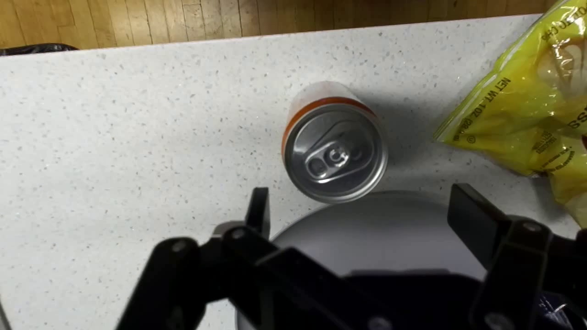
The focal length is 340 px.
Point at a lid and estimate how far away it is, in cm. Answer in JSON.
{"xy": [335, 158], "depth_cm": 17.9}
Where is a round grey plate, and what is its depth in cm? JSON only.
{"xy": [384, 232], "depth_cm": 29.4}
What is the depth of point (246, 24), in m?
1.098
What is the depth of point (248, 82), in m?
0.262
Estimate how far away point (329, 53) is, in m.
0.257
